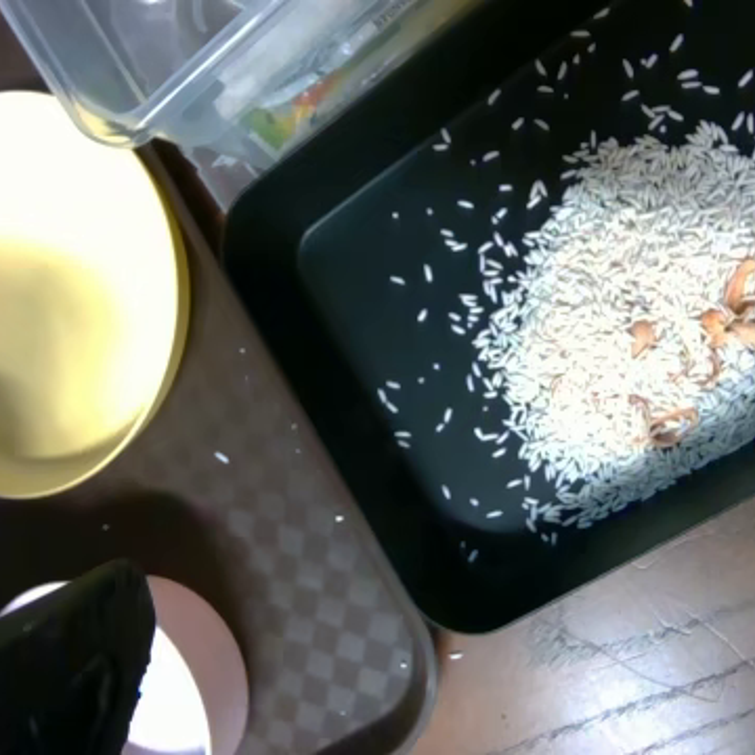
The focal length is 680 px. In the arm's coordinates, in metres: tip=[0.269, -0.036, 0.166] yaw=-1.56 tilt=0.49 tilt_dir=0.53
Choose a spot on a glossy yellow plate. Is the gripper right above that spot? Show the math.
Glossy yellow plate: pixel (19, 282)
Going straight down, the gripper lands at: (594, 463)
Error right in the picture ≈ -0.275 m
Error up in the picture ≈ 0.076 m
Picture right, in the arm's axes = (cos(yaw), sin(yaw)) = (cos(-1.56), sin(-1.56)) = (0.011, -1.000)
Picture up, in the arm's axes = (-sin(yaw), cos(yaw)) = (1.000, 0.011)
Move = error right × picture right + error up × picture up = -0.275 × (0.011, -1.000) + 0.076 × (1.000, 0.011) = (0.073, 0.276) m
New position = tip + move = (0.269, -0.036) + (0.073, 0.276) = (0.342, 0.240) m
Distance to move = √(0.073² + 0.276²) = 0.285 m
Lined up (within 0.02 m)? 0.285 ≥ 0.02, so no
